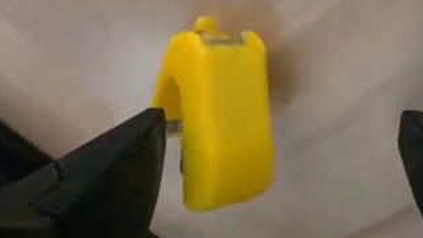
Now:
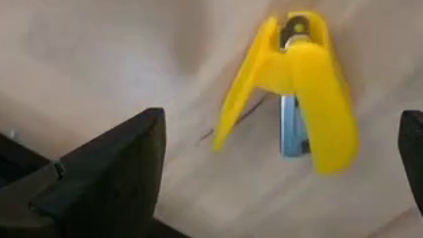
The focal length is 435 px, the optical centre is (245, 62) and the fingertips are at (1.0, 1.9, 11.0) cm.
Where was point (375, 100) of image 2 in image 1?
[336, 110]
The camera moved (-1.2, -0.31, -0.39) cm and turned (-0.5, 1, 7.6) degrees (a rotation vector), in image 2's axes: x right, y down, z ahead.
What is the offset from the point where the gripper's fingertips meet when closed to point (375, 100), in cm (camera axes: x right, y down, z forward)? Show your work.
In image 1: (336, 110)
Lens distortion: small
With the camera's turn undone = (336, 110) rotated by (0.5, -1, -7.6) degrees = (333, 94)
Disparity in x = 333 − 375 = -42 px
Pixels from centre = 333 − 245 = 88 px
Depth = (focal length × move right − pixels from centre × move ahead) ÷ disparity = (435 × (-1.2) − 88 × (-0.39)) ÷ (-42) = (-522 − (-34.32)) ÷ (-42) = -487.68 ÷ (-42) = 11.6 cm
Right of the camera = (x − centre x) × depth ÷ focal length = (375 − 245) × 11.6 ÷ 435 = 3.5 cm
Down from the camera = (y − centre y) × depth ÷ focal length = (100 − 62) × 11.6 ÷ 435 = 1.0 cm
From the fingertips = (right, down, depth) − fingertips = (3.5, 1.0, 11.6) − (1.0, 1.9, 11.0) = (2.5, -0.9, 0.6) cm
Between the fingers? maybe
